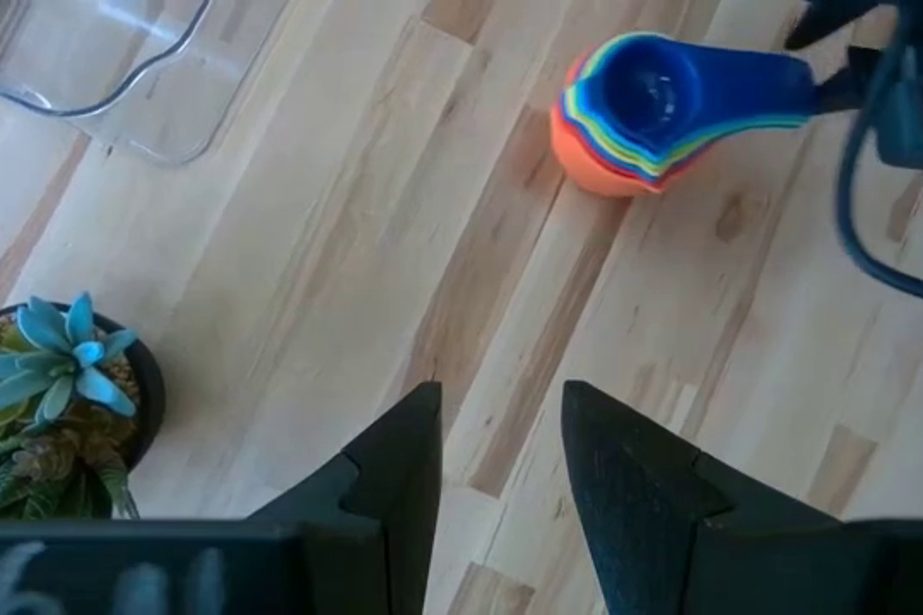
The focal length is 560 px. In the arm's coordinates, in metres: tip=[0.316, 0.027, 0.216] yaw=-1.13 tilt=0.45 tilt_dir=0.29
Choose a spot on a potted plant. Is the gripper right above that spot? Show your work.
Potted plant: at (26, 402)
Spot straight below the gripper: (449, 381)
Error right in the image ≈ -0.190 m
Error up in the image ≈ -0.007 m
Image right, in the arm's axes = (cos(yaw), sin(yaw)) = (cos(-1.13), sin(-1.13)) = (0.427, -0.904)
Image up, in the arm's axes = (-sin(yaw), cos(yaw)) = (0.904, 0.427)
Move = error right * image right + error up * image up = -0.190 * (0.427, -0.904) + (-0.007) * (0.904, 0.427) = (-0.087, 0.169) m
New position = tip + move = (0.316, 0.027) + (-0.087, 0.169) = (0.229, 0.196) m
Distance to move = sqrt((-0.087)^2 + 0.169^2) = 0.190 m
Lined up (within 0.02 m)? 0.190 >= 0.02, so no
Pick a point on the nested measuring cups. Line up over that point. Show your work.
Nested measuring cups: at (645, 105)
Spot straight below the gripper: (449, 381)
Error right in the image ≈ 0.093 m
Error up in the image ≈ 0.137 m
Image right, in the arm's axes = (cos(yaw), sin(yaw)) = (cos(-1.13), sin(-1.13)) = (0.427, -0.904)
Image up, in the arm's axes = (-sin(yaw), cos(yaw)) = (0.904, 0.427)
Move = error right * image right + error up * image up = 0.093 * (0.427, -0.904) + 0.137 * (0.904, 0.427) = (0.164, -0.026) m
New position = tip + move = (0.316, 0.027) + (0.164, -0.026) = (0.480, 0.001) m
Distance to move = sqrt(0.164^2 + (-0.026)^2) = 0.166 m
Lined up before the move (within 0.02 m)? 0.166 >= 0.02, so no
